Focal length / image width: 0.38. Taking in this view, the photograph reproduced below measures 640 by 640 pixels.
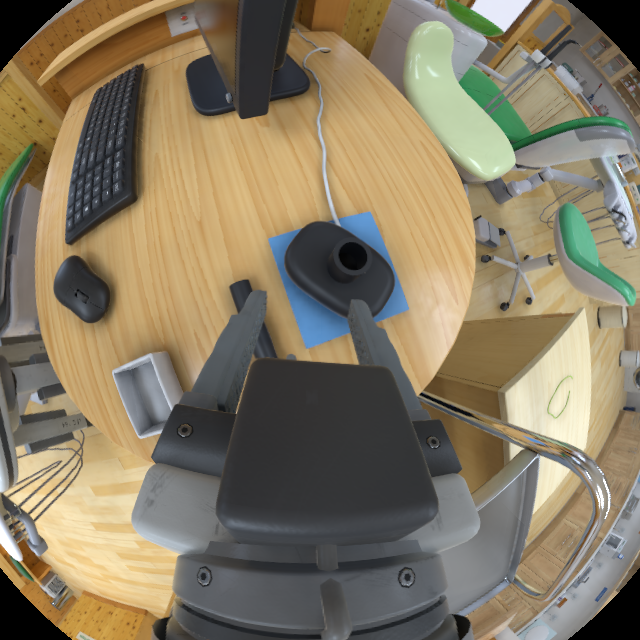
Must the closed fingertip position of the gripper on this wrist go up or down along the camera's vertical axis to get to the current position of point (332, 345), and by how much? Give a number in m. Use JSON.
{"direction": "down", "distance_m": 0.036}

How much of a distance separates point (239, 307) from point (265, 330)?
1.26 inches

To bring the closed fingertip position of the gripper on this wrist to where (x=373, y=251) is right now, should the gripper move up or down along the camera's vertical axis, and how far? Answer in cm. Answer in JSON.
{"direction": "up", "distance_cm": 5.6}

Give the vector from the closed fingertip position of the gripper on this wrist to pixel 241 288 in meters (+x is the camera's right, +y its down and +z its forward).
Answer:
(-0.063, -0.019, 0.044)

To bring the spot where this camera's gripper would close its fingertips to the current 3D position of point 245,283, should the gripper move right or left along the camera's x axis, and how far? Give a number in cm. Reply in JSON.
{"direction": "left", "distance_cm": 6.0}

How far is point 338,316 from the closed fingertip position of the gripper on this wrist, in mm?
80

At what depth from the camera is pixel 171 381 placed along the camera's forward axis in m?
0.204

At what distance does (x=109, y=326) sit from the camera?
21.0cm

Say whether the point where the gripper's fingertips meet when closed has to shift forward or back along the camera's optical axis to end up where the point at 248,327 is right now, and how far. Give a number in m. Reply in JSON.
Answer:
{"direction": "back", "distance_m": 0.050}

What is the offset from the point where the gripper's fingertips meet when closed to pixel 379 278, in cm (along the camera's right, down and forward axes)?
(6.4, -2.9, 5.4)

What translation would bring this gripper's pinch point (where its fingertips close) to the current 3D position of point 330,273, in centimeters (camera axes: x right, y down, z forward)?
(1.7, -3.1, 4.3)

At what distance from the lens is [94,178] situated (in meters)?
0.190

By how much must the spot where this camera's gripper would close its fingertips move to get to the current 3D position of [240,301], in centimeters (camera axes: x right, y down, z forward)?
(-6.4, -0.7, 4.4)

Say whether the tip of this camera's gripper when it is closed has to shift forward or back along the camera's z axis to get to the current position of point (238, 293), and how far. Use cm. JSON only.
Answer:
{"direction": "forward", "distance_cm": 4.4}

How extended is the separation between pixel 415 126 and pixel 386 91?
0.098 metres

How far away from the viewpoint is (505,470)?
162 mm

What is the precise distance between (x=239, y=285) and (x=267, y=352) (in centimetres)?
6.6

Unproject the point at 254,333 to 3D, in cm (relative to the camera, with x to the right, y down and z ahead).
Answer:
(-3.5, 0.7, 12.7)

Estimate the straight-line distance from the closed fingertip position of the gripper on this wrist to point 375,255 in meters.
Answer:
0.098

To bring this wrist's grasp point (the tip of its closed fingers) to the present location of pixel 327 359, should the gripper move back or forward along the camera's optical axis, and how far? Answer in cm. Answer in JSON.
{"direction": "forward", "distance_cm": 7.5}
